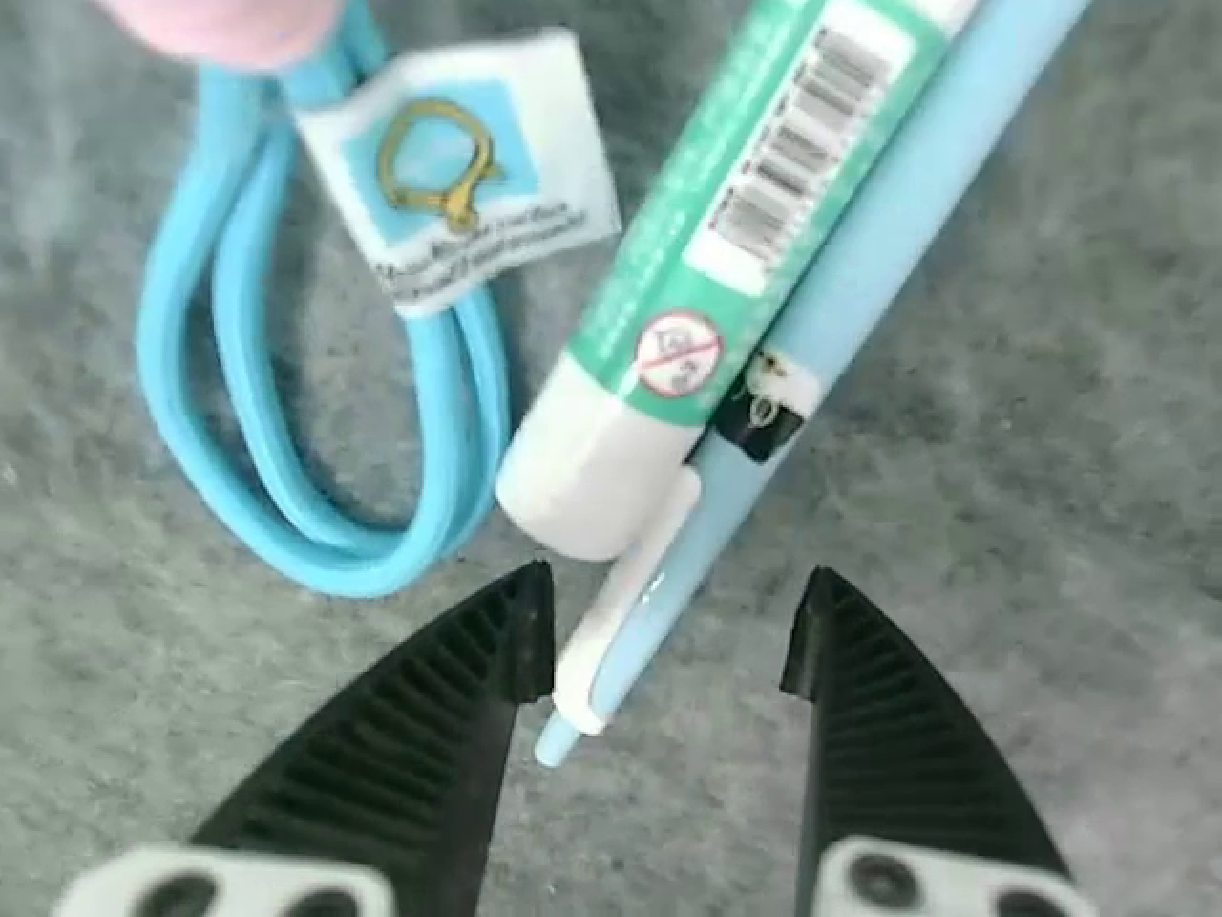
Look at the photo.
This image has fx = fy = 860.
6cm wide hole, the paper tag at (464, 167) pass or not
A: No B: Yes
B
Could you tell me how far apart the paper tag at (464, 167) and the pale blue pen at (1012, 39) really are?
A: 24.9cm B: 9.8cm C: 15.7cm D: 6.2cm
D
